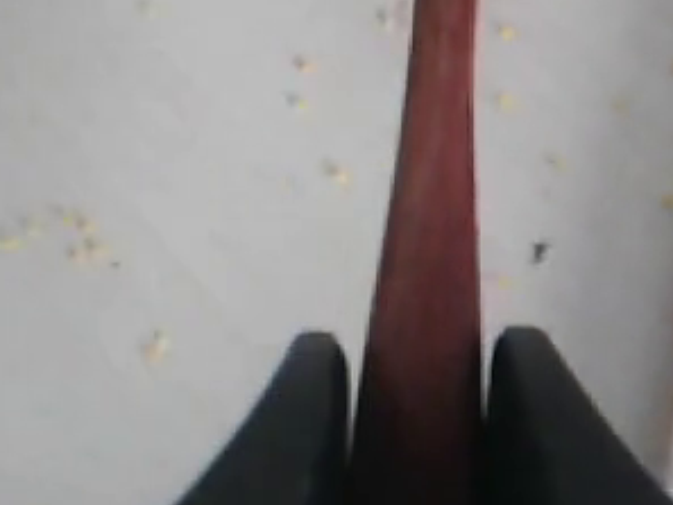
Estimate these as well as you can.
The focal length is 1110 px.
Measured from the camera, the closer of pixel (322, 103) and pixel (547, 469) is pixel (547, 469).
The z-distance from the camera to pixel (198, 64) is 17.8 centimeters.
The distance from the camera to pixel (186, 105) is 17.7 centimeters.
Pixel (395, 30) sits 17.8 centimeters from the camera.
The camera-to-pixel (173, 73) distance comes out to 17.8 centimeters.
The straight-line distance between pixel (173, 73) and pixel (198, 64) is 0.4 centimeters.
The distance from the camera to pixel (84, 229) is 17.5 centimeters.
